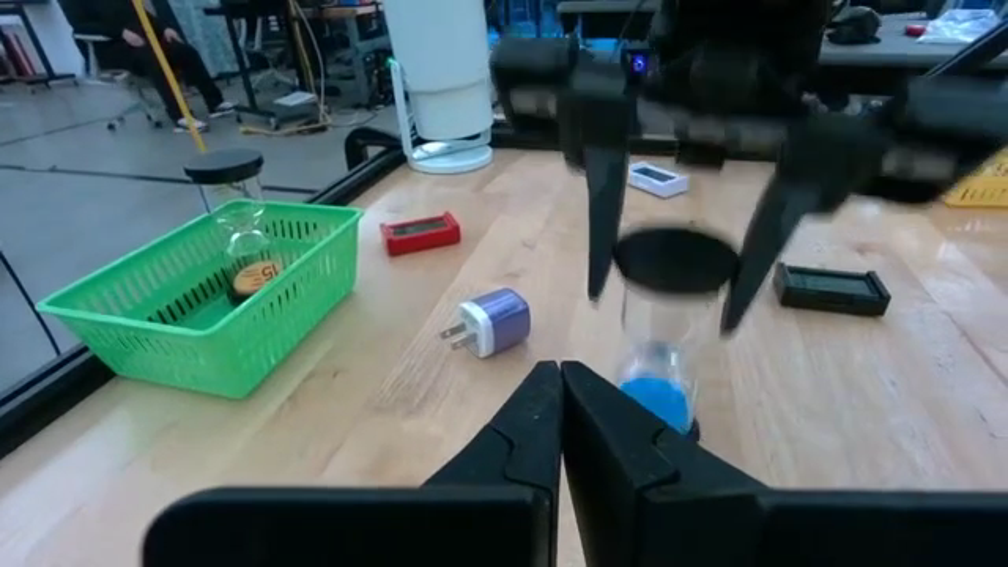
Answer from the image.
### The purple plug: how wide?
3.5cm

### Say which is more distant from the camera: the green basket or the purple plug.
the purple plug

### What's the spatial distance between the black block at pixel 832,290 and the red block at pixel 421,233?
29.9cm

### Estimate how far from the lens the red block at pixel 421,233 is.
41.9cm

### Which is closer to where the photo was taken from, the small sand timer or the black block at pixel 832,290?
the small sand timer

### What is the length of the purple plug at its widest or tallest, whichever is longer?
5.4cm

